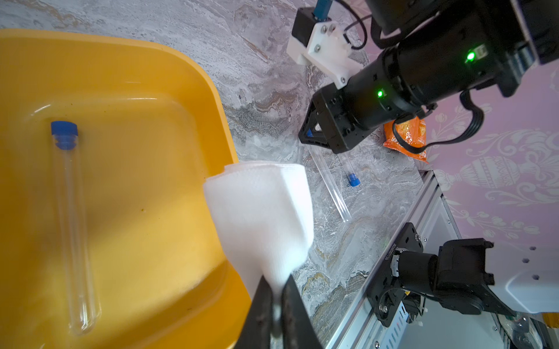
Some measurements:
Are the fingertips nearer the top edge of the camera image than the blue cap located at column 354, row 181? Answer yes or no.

no

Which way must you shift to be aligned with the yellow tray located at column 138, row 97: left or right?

left

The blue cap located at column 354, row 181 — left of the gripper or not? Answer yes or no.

no

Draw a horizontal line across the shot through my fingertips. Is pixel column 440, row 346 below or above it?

below

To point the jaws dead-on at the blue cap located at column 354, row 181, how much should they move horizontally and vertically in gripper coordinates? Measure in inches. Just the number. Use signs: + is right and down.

5.5, 3.4

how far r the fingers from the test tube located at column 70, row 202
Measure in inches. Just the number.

7.4

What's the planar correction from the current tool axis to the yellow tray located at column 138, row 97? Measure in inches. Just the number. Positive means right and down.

-5.6, -2.4

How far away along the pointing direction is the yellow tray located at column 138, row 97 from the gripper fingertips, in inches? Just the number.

6.0

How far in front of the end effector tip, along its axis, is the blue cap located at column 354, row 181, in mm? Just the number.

245

